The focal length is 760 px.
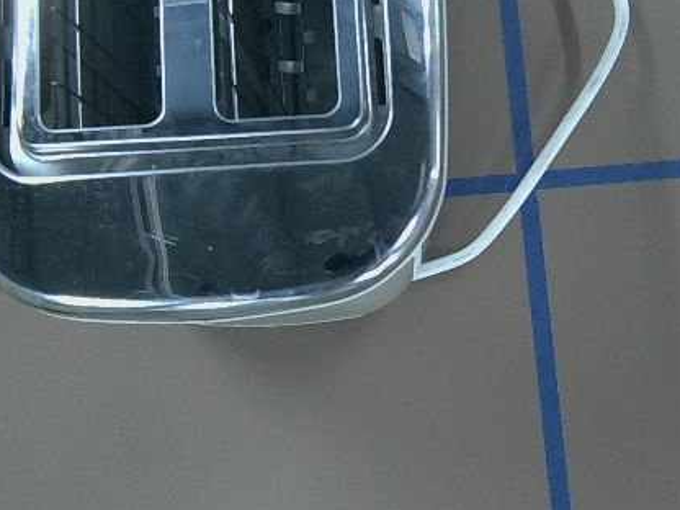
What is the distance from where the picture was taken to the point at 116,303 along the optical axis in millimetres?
226

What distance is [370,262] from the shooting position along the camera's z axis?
0.723 feet

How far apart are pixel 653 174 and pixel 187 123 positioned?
27.1cm

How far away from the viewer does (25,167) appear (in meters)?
0.230

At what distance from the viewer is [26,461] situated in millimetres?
410

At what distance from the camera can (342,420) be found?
397mm

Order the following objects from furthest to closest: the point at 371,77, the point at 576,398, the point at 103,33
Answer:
the point at 576,398
the point at 103,33
the point at 371,77

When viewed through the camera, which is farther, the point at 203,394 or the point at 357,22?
the point at 203,394

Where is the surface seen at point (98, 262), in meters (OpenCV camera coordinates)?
(-0.069, 0.002, 0.226)

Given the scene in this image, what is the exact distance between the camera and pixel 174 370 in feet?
1.339

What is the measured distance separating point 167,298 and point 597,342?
25.0cm

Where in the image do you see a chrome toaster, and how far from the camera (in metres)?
(190, 76), 0.229 metres

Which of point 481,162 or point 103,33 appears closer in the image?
point 103,33

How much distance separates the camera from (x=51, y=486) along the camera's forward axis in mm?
407

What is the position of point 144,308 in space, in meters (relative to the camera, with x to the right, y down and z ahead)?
(-0.056, 0.015, 0.226)

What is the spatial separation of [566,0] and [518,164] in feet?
0.314

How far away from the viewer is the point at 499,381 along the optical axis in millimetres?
392

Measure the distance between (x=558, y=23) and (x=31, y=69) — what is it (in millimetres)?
282

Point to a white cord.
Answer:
[621, 22]
